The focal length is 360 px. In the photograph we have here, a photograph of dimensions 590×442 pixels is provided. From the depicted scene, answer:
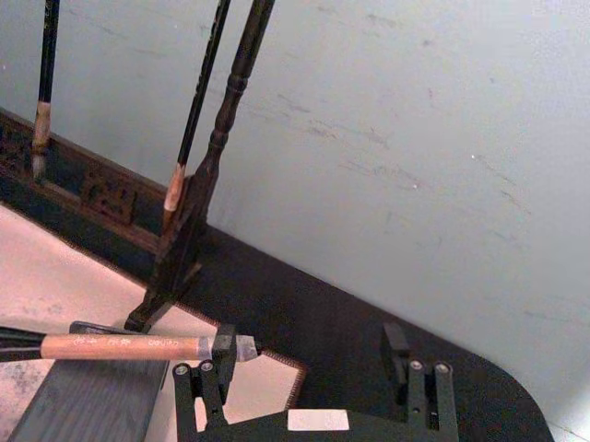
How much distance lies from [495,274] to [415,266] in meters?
0.086

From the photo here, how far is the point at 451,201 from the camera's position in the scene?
387 millimetres

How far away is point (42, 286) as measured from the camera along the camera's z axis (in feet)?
0.954

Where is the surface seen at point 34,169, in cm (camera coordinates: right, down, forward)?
(-20.9, -4.2, 29.1)

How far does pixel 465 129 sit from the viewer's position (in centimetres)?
36.0

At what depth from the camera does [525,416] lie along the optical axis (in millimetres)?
370

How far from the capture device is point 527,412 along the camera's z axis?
1.231ft

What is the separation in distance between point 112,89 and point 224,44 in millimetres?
162

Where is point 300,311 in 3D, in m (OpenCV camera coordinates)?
(0.007, 0.096, 0.385)

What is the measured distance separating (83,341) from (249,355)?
0.090 metres

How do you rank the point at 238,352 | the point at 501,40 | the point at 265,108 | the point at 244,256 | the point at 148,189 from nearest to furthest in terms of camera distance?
1. the point at 238,352
2. the point at 148,189
3. the point at 501,40
4. the point at 265,108
5. the point at 244,256

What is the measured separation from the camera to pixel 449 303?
427 mm

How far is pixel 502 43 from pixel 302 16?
0.189m

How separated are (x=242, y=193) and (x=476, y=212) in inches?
10.47

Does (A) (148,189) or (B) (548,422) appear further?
(B) (548,422)

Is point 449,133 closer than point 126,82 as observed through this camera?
Yes

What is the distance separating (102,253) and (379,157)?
296mm

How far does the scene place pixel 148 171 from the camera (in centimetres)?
47.5

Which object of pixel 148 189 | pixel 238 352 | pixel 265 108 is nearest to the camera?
pixel 238 352

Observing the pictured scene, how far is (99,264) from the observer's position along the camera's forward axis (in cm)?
33.4

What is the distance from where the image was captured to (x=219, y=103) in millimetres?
417

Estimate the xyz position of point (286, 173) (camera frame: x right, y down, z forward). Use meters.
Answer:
(-0.008, -0.056, 0.425)

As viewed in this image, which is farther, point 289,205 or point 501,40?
point 289,205
